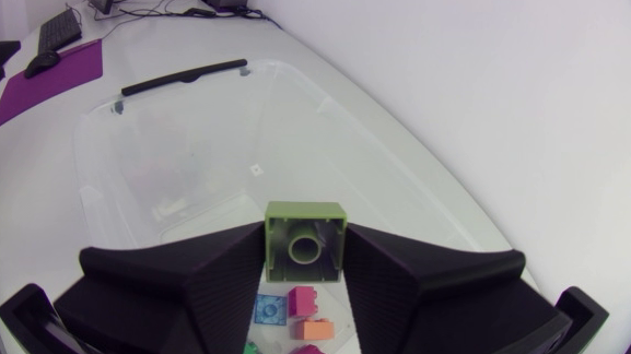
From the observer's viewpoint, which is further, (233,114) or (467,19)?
(467,19)

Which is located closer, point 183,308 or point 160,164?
point 183,308

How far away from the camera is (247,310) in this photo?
0.249ft

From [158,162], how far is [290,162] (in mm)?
125

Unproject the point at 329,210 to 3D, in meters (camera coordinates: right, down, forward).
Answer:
(0.006, 0.013, 0.099)

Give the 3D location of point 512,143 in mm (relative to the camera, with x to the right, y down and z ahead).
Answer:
(390, -58, 375)

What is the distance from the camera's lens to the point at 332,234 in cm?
9.8

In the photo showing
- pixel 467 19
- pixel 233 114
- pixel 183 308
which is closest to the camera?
pixel 183 308

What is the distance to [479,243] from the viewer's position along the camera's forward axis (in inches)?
15.88

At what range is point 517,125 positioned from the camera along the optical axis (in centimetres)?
35.2

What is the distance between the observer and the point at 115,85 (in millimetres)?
349

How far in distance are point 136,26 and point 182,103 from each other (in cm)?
68.3

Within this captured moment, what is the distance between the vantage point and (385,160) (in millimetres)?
177

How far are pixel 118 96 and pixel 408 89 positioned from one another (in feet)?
1.769

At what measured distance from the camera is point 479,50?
351mm

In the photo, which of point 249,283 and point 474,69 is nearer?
point 249,283

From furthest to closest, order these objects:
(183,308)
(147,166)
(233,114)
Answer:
(233,114), (147,166), (183,308)

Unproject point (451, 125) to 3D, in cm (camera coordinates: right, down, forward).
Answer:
(29.2, -10.7, 46.9)

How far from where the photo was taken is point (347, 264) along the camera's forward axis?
3.57 inches

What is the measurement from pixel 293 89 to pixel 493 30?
0.409 metres

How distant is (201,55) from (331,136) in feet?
1.545

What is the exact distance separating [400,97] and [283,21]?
47.0 cm

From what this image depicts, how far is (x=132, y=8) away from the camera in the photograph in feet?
1.920
